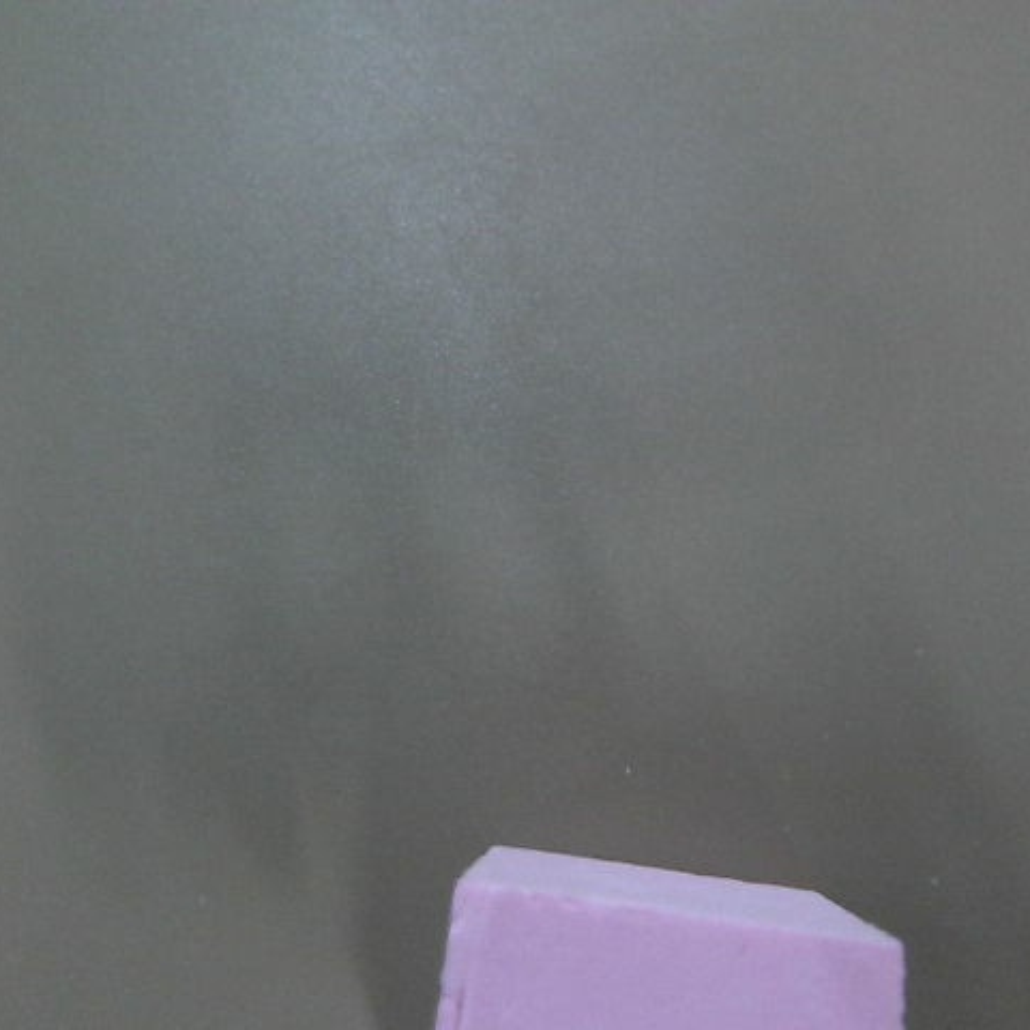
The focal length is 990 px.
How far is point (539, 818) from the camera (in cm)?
20.1
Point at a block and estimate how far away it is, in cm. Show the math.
Pixel: (677, 955)
Endpoints: (447, 937), (891, 937)
Apparent size = 891 - 447 = 444 px
Physical size ≈ 6.2 cm
Distance from the camera = focal length × physical size / apparent size = 990 × 6.2 / 444 = 13.8 cm
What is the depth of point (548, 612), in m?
0.21
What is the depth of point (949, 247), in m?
0.23
